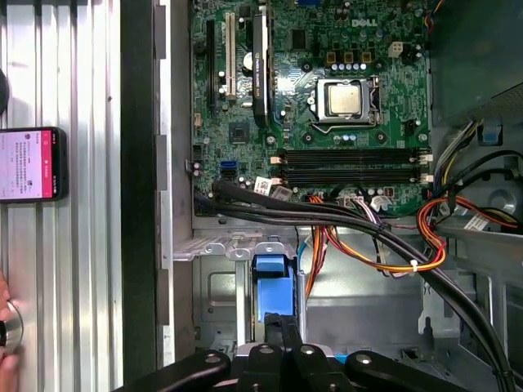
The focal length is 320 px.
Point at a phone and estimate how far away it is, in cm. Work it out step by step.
Pixel: (29, 163)
Edges: (34, 127), (34, 202)
Size in pixels = 202 - 127 = 75 px
True size ~ 8.0 cm
Distance from the camera = focal length * true size / size in pixels = 320 * 8.0 / 75 = 34.1 cm
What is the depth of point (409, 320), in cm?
34.7
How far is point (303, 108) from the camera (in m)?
0.337
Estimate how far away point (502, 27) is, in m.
0.239
